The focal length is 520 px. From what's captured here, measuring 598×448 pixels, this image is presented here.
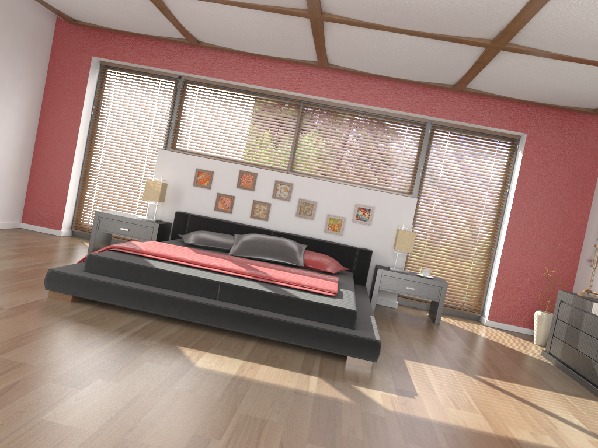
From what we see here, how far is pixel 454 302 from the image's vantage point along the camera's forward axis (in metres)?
5.81

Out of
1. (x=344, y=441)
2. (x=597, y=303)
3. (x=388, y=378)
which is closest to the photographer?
(x=344, y=441)

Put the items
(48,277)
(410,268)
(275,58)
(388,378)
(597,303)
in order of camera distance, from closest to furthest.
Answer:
(388,378) → (48,277) → (597,303) → (275,58) → (410,268)

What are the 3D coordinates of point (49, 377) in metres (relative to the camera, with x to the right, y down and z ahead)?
(-1.04, 0.65, 2.17)

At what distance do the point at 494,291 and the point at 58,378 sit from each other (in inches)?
182

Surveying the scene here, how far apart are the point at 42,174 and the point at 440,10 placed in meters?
4.78

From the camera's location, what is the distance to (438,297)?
5.10 m

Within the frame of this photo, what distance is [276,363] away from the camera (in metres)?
2.94

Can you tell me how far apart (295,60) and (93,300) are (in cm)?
323

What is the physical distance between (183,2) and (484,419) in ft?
12.5

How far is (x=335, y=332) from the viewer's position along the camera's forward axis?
3.19 meters

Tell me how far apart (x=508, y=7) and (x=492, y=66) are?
1.22 m

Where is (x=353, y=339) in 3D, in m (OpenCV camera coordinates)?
(0.33, 0.71, 3.18)

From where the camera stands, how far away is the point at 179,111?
6029mm

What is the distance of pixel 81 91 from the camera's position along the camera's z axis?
19.5 ft

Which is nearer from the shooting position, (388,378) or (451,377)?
(388,378)

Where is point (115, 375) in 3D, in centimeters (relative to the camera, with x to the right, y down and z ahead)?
(-82, 68, 233)

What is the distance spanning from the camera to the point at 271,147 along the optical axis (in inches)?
234

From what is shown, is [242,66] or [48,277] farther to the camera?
[242,66]

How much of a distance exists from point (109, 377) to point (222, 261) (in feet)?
5.83

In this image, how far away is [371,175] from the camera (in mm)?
5855

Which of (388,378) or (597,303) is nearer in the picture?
(388,378)

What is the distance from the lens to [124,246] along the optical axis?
3.84 m
